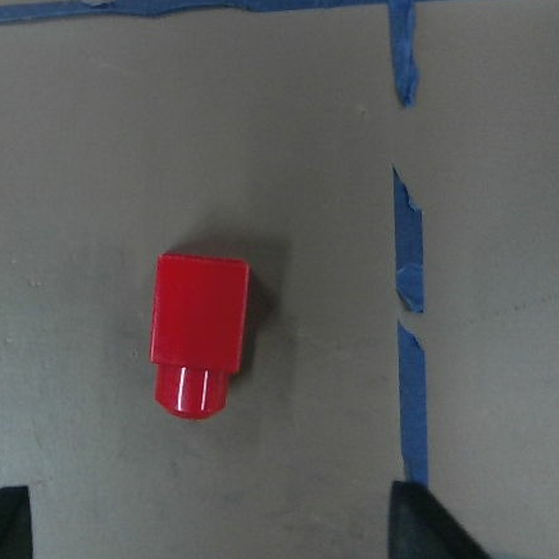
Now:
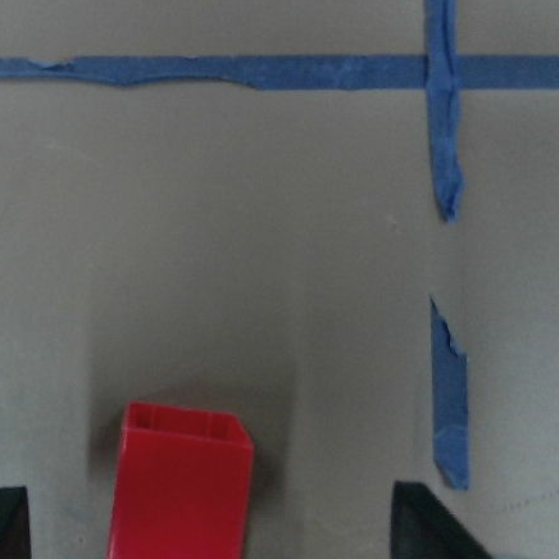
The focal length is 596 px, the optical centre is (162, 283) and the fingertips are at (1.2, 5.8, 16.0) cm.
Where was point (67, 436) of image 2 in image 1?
[121, 279]
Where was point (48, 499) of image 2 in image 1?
[109, 325]
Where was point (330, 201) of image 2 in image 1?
[313, 96]
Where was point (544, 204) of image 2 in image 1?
[482, 89]
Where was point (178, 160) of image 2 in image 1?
[196, 70]
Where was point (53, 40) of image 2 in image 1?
out of view
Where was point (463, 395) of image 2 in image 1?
[419, 241]
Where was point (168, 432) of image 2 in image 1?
[188, 259]
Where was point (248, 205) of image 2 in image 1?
[249, 102]
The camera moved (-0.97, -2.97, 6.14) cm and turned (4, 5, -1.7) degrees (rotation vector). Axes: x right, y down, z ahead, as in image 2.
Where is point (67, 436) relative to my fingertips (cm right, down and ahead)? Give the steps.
In image 1: (121, 279)
Lens distortion: small
Corrected for the turn = (121, 279) rotated by (-4, -5, 1.7) degrees = (68, 319)
Disparity in y = 319 - 436 = -117 px
Pixels from centre = 319 - 283 = 36 px
Depth = (focal length * move down - pixels from centre * move ahead) / disparity = (596 * (-2.97) - 36 * 6.14) / (-117) = (-1770.12 - 221.04) / (-117) = -1991.16 / (-117) = 17.0 cm
Right of the camera = (x - centre x) * depth / focal length = (67 - 162) * 17.0 / 596 = -2.7 cm
Down from the camera = (y - centre y) * depth / focal length = (436 - 283) * 17.0 / 596 = 4.4 cm
From the fingertips = (right, down, depth) - fingertips = (-2.7, 4.4, 17.0) - (1.2, 5.8, 16.0) = (-3.9, -1.4, 1.0) cm
Is that point where the fingertips would close? maybe
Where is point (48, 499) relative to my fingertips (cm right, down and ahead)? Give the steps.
In image 1: (109, 325)
Lens distortion: small
Corrected for the turn = (109, 325) rotated by (-4, -5, 1.7) degrees = (54, 365)
Disparity in y = 365 - 499 = -134 px
Pixels from centre = 365 - 283 = 82 px
Depth = (focal length * move down - pixels from centre * move ahead) / disparity = (596 * (-2.97) - 82 * 6.14) / (-134) = (-1770.12 - 503.48) / (-134) = -2273.6 / (-134) = 17.0 cm
Right of the camera = (x - centre x) * depth / focal length = (48 - 162) * 17.0 / 596 = -3.3 cm
Down from the camera = (y - centre y) * depth / focal length = (499 - 283) * 17.0 / 596 = 6.2 cm
From the fingertips = (right, down, depth) - fingertips = (-3.3, 6.2, 17.0) - (1.2, 5.8, 16.0) = (-4.5, 0.4, 1.0) cm
Is that point where the fingertips would close? maybe
